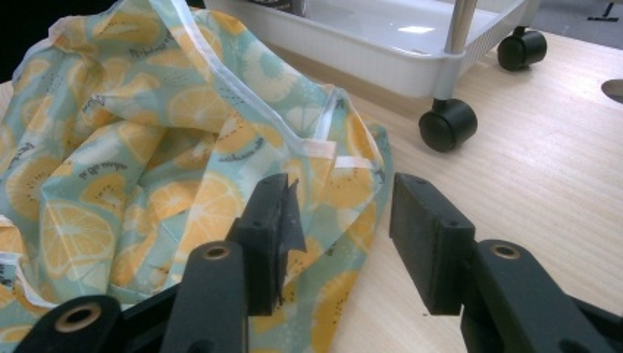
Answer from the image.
Suppose you stand behind the camera facing the same way. Which shoulder, right or left, is the cart wheel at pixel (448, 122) closer to? Answer: right
If the robot shifts sideways to the camera's right, does it go away from or toward the cart wheel? Answer: toward
